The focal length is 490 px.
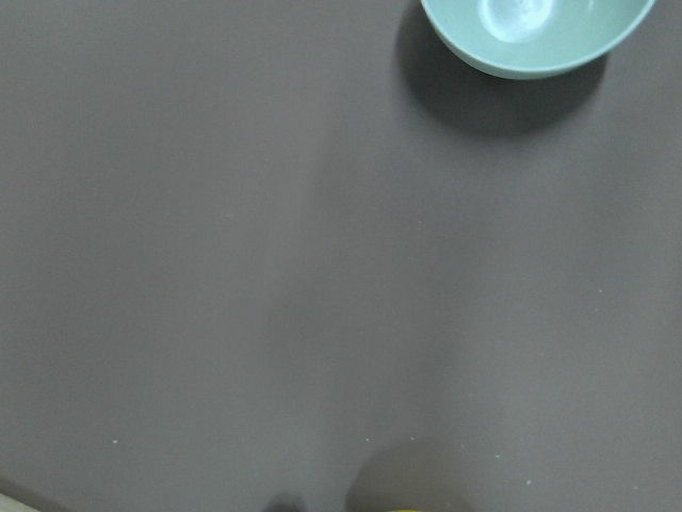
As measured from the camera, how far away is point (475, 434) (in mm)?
324

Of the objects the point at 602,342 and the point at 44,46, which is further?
the point at 44,46

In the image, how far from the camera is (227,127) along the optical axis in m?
0.361

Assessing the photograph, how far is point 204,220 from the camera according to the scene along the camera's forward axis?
0.363m

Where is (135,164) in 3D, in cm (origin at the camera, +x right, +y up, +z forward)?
(-15.7, 6.8, 37.4)

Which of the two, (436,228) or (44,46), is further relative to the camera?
(44,46)

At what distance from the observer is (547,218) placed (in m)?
0.320

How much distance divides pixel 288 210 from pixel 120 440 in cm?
21.4

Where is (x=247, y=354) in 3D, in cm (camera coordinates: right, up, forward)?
(-6.8, -7.2, 35.4)

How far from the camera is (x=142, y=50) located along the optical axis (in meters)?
0.375

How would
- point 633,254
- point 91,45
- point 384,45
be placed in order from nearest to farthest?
1. point 633,254
2. point 384,45
3. point 91,45

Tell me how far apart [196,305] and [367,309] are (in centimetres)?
12.6

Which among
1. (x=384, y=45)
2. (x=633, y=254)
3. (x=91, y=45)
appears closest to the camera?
(x=633, y=254)

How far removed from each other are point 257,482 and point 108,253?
0.203 meters

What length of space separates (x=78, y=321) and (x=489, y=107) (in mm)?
340

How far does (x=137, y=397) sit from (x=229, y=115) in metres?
0.220

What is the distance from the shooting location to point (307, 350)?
0.346 m

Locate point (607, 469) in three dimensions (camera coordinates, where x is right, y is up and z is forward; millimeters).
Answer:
(167, -136, 309)

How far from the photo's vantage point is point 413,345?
1.092 ft

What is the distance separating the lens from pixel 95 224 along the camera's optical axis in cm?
37.9

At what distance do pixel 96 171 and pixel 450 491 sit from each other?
1.135 feet

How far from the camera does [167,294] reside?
366 millimetres
